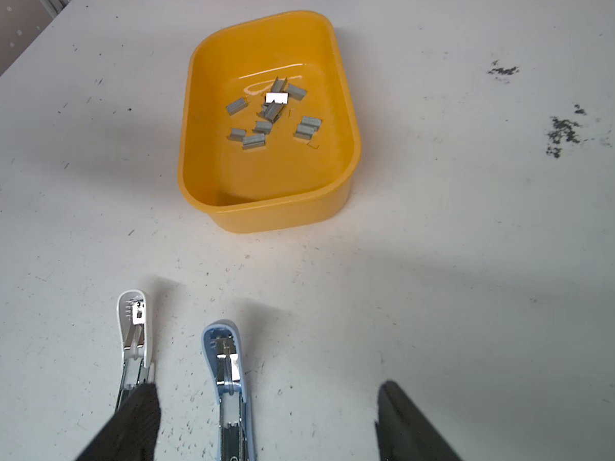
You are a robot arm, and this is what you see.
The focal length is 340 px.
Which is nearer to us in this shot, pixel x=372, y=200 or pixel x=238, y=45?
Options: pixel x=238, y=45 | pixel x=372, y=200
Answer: pixel x=372, y=200
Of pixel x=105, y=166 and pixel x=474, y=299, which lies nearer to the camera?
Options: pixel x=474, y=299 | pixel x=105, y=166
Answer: pixel x=474, y=299
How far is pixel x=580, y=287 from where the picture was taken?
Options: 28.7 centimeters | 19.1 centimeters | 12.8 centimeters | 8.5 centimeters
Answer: 28.7 centimeters
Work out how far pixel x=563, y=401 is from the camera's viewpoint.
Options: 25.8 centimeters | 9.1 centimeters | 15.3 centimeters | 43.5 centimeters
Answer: 25.8 centimeters
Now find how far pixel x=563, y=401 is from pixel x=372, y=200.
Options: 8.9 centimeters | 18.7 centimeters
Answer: 18.7 centimeters
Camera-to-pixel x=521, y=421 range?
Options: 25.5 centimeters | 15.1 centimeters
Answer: 25.5 centimeters
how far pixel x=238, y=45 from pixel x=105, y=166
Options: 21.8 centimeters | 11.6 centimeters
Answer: 21.8 centimeters
